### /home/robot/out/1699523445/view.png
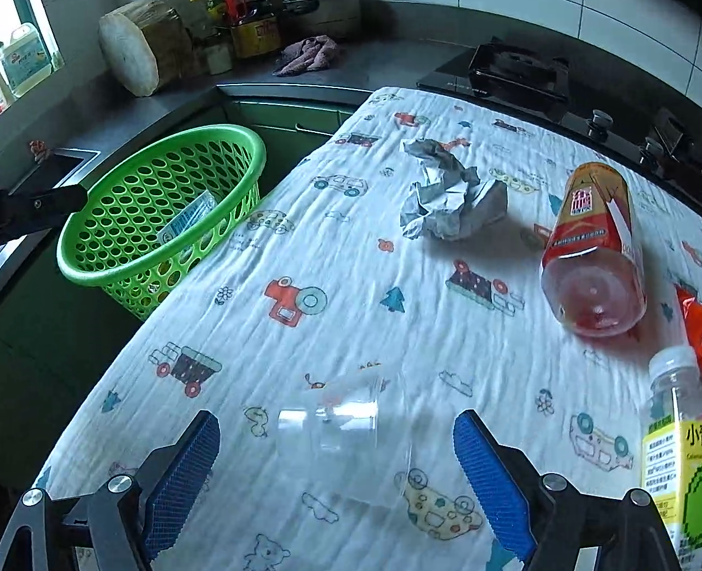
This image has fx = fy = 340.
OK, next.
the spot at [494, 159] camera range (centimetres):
32.0
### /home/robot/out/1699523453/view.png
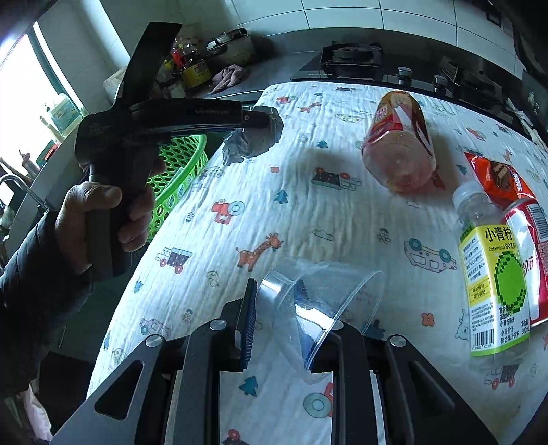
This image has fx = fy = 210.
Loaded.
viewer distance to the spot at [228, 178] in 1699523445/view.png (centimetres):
44.5
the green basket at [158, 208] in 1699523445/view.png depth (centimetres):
44.9
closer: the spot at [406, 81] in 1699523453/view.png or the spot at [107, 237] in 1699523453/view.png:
spot at [107, 237] in 1699523453/view.png
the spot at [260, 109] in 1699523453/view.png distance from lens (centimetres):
20.9
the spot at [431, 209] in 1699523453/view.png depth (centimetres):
17.1
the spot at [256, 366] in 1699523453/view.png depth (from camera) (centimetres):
14.6
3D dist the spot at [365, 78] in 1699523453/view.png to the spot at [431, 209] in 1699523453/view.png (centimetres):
48.0
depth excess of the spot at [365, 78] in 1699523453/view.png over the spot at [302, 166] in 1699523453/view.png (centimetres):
17.2
